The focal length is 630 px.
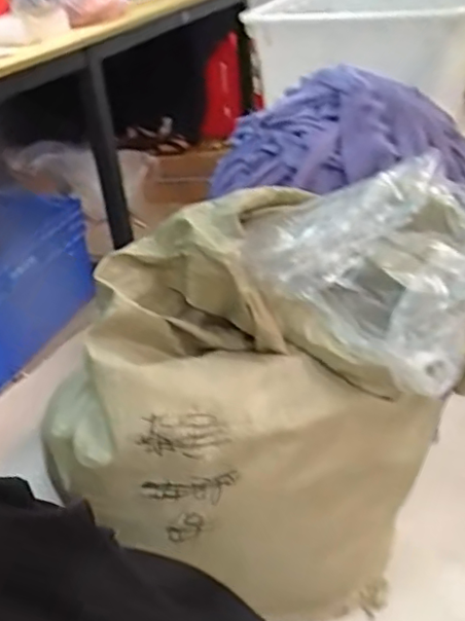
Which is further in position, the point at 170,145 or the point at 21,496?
the point at 170,145

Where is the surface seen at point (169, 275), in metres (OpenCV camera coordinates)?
(-0.106, -0.059, 1.054)

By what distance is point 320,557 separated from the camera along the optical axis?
3.150 ft

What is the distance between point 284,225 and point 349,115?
422 millimetres

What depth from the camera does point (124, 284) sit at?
1.002m

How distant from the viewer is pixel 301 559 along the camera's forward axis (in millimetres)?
938

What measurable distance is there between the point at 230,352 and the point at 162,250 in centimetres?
19.7

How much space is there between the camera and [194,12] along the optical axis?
1.967 meters

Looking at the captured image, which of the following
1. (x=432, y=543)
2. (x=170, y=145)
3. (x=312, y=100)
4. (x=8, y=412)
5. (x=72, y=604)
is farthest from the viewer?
(x=170, y=145)

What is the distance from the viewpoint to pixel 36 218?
182.1 cm

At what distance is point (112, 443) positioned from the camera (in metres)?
0.899

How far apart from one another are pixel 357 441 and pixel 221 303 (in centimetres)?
29.4

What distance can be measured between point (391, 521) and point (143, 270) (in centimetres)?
57.4

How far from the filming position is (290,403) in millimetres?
904

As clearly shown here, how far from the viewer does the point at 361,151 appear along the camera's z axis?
1.305m

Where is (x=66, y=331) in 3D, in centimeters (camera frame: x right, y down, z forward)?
(-47.3, 6.0, 177.8)

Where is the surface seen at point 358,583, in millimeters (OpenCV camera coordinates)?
(206, 447, 1011)

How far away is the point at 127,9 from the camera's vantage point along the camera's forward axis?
171.8 cm

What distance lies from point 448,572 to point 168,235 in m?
0.764

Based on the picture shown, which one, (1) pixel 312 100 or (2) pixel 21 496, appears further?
(1) pixel 312 100

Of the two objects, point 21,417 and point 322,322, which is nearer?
point 322,322

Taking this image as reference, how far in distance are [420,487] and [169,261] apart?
0.683 meters

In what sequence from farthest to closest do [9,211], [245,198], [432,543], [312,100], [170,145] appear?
[170,145] > [9,211] > [312,100] > [432,543] > [245,198]
